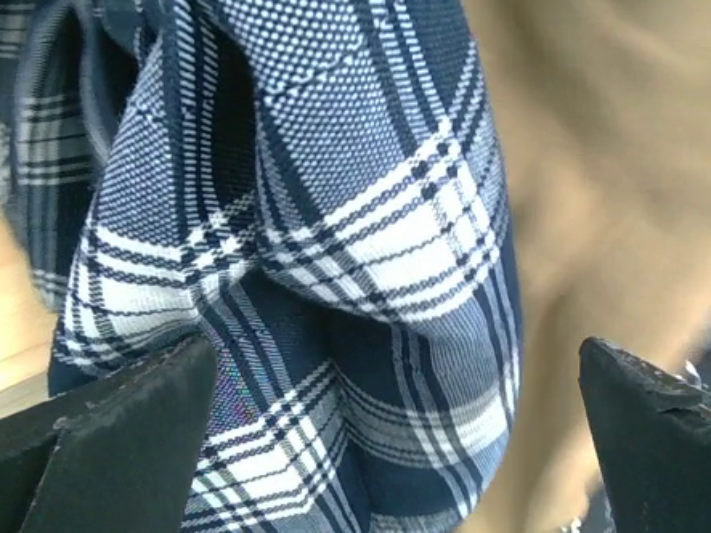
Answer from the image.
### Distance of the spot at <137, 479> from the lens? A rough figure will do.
Approximately 4 in.

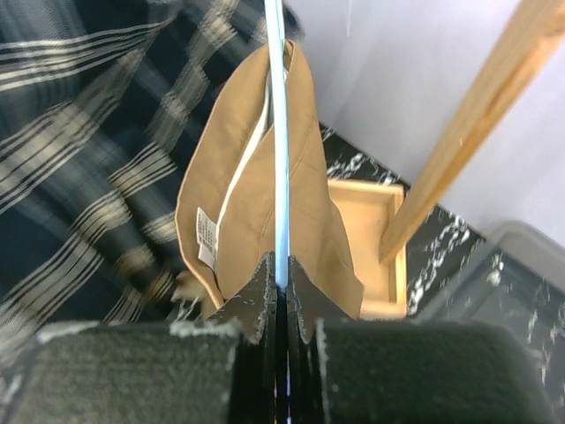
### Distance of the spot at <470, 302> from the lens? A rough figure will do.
Approximately 23 in.

